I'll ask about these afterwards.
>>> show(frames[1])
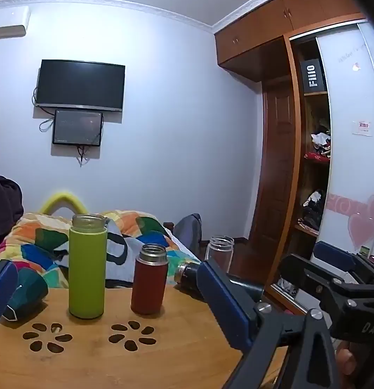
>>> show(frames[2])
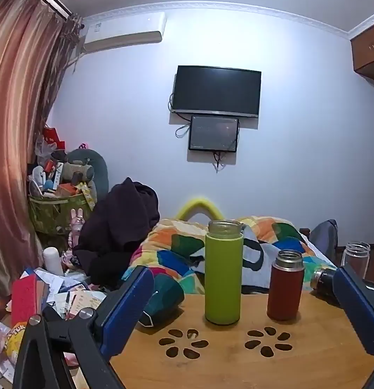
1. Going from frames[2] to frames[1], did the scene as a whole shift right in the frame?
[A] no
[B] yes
A
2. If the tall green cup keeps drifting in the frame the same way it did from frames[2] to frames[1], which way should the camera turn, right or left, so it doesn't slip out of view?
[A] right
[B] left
B
